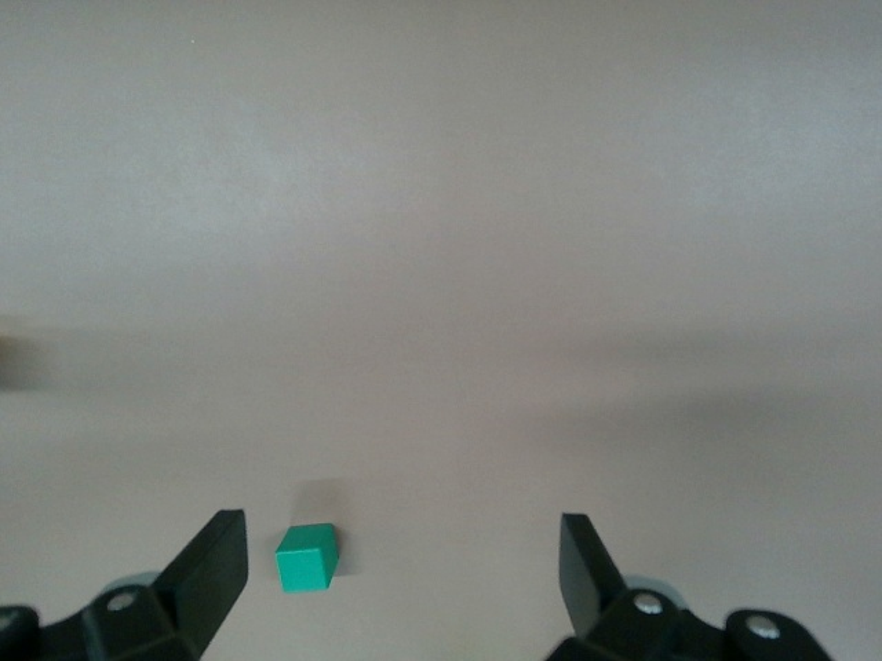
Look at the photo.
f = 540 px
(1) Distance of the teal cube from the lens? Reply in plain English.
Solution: The teal cube has a depth from the camera of 21.3 in.
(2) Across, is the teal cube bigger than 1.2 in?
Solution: yes
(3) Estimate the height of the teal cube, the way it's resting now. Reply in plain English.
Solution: The teal cube rises 2.1 in from the table.
